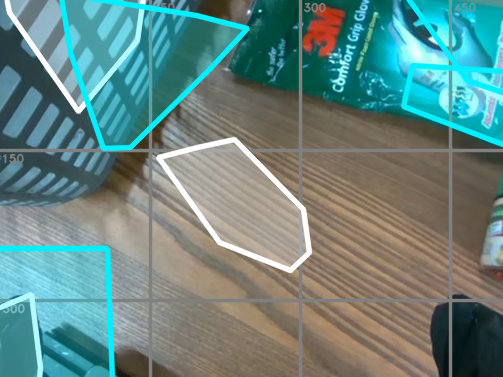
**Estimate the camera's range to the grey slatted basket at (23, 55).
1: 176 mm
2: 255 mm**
1: 176 mm

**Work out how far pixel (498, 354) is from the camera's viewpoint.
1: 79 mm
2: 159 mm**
1: 79 mm

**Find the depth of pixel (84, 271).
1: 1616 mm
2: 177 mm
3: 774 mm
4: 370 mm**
4: 370 mm

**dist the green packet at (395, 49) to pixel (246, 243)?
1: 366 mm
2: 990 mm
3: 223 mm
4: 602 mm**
3: 223 mm

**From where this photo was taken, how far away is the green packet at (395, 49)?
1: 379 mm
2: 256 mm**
1: 379 mm

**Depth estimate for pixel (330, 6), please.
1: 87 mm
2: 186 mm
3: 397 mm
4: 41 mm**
3: 397 mm

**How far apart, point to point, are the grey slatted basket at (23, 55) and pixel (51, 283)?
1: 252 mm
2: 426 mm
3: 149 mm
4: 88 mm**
1: 252 mm

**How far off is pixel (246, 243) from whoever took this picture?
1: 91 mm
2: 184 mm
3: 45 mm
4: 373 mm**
4: 373 mm

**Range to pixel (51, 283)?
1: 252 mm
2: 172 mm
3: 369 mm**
3: 369 mm

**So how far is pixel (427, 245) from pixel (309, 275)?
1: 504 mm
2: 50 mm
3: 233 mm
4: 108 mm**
4: 108 mm

